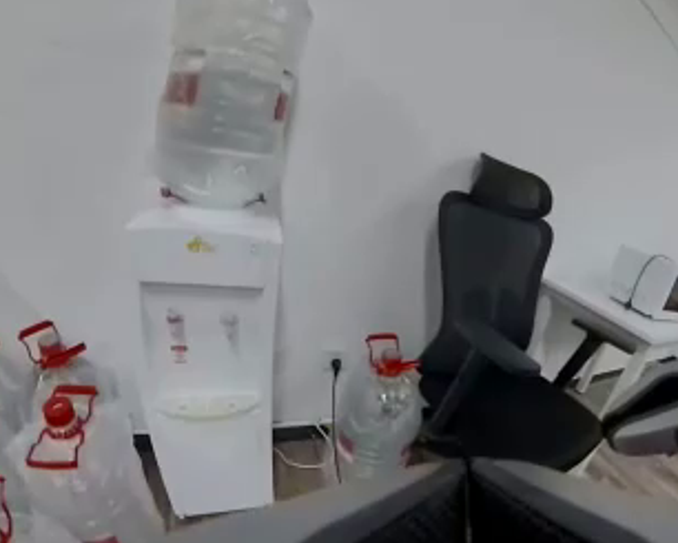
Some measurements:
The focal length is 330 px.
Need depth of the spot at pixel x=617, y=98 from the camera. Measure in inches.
41.0 inches.
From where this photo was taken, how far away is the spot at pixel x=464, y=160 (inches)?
Roughly 40.2 inches.
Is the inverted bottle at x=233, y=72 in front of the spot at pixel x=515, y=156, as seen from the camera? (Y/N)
Y.
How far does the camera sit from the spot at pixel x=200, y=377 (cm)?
It's about 76.0 centimeters away.
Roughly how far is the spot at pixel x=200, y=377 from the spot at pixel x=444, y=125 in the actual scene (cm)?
They're about 96.4 centimeters apart.
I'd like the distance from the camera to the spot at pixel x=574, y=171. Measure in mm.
Close to 1117 millimeters.
